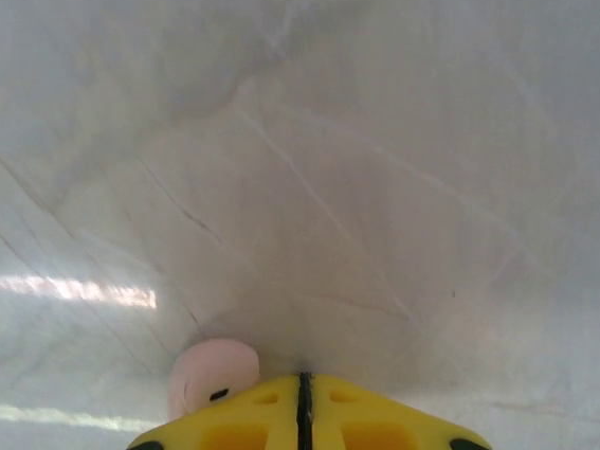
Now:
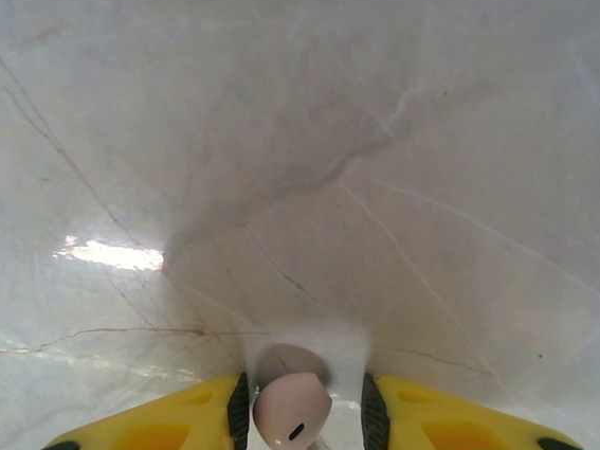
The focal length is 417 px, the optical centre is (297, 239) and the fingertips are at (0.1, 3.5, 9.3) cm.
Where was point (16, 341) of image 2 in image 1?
out of view
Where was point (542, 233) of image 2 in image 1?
[440, 158]
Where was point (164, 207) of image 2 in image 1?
[49, 137]
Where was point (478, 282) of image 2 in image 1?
[385, 214]
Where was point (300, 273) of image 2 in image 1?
[201, 210]
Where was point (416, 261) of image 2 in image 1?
[319, 191]
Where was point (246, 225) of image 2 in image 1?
[140, 156]
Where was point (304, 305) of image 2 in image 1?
[209, 246]
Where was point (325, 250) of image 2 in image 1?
[225, 182]
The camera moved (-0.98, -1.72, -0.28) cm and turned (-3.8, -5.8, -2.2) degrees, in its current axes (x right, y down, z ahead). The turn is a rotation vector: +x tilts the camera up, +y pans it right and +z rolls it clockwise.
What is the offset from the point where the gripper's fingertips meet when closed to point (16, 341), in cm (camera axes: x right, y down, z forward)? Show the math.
Same point in image 1: out of view, so can't triangulate
Depth by eye ≈ 8.9 cm
Right of the camera = (x - centre x) · depth / focal length = (16 - 297) · 8.9 / 417 = -6.0 cm
Down from the camera = (y - centre y) · depth / focal length = (341 - 239) · 8.9 / 417 = 2.2 cm
From the fingertips = (right, down, depth) - fingertips = (-6.0, 2.2, 8.9) - (0.1, 3.5, 9.3) = (-6.1, -1.3, -0.4) cm
Between the fingers? no
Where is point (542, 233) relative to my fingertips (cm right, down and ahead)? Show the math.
Same point in image 1: (440, 158)
Lens distortion: small
Corrected for the turn = (440, 158) rotated by (3.8, 5.8, 2.2) degrees = (495, 132)
Shift in y = 132 - 233 = -101 px
Pixels from centre = 132 - 239 = -107 px
Depth = (focal length · move down - pixels from centre · move ahead) / shift = (417 · (-1.72) - (-107) · (-0.28)) / (-101) = (-717.24 - 29.96) / (-101) = -747.2 / (-101) = 7.4 cm
Right of the camera = (x - centre x) · depth / focal length = (542 - 297) · 7.4 / 417 = 4.3 cm
Down from the camera = (y - centre y) · depth / focal length = (233 - 239) · 7.4 / 417 = -0.1 cm
From the fingertips = (right, down, depth) - fingertips = (4.3, -0.1, 7.4) - (0.1, 3.5, 9.3) = (4.2, -3.6, -1.9) cm
Between the fingers? no
